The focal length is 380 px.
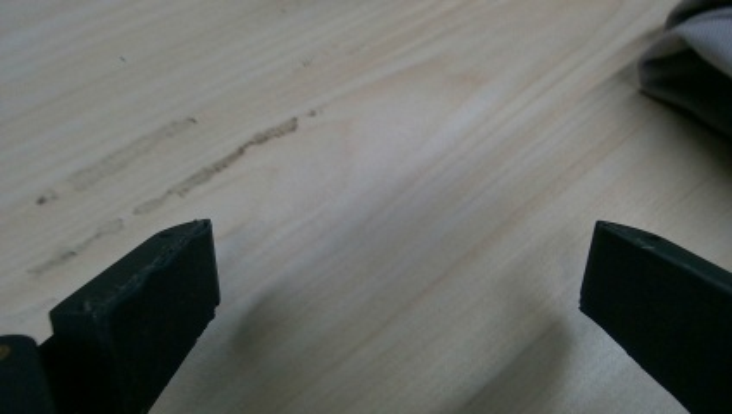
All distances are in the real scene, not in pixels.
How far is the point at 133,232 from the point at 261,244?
4.2 centimetres

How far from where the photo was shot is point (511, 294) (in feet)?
0.363

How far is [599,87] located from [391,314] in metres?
0.117

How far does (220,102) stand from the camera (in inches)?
5.57

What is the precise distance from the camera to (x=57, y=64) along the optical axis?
0.151 meters

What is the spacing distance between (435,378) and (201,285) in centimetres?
6.6

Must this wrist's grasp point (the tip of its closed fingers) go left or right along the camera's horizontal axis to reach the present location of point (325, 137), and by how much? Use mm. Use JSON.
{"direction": "left", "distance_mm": 24}

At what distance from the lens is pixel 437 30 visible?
0.155 metres

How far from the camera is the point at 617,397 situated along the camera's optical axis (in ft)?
0.325

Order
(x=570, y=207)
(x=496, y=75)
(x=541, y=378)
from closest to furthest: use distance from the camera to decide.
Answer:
(x=541, y=378) → (x=570, y=207) → (x=496, y=75)

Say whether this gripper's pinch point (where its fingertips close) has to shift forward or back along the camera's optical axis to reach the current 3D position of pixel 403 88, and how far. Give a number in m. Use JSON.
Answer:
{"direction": "forward", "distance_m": 0.029}

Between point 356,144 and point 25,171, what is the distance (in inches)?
4.59

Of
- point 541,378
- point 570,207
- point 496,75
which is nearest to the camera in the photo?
point 541,378

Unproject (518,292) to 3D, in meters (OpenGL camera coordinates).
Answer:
(0.045, -0.025, -0.111)

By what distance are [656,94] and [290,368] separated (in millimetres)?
157

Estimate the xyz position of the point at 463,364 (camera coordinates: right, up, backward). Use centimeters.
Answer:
(2.7, -4.4, -10.3)

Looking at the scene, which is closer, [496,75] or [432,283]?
[432,283]

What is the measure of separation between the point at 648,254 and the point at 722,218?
81 mm

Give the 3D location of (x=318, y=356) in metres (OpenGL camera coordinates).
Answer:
(-0.013, -0.042, -0.105)

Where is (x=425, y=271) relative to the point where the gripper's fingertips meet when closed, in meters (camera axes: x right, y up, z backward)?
(0.008, -0.012, 0.000)

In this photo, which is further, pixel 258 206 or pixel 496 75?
pixel 496 75

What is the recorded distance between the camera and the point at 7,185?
0.128m

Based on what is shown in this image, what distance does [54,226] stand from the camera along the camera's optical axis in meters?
0.121

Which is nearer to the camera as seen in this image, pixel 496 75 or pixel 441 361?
pixel 441 361

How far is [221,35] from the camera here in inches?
6.16

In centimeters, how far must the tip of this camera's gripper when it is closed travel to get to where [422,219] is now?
1.1

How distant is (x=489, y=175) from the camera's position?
12.7 cm
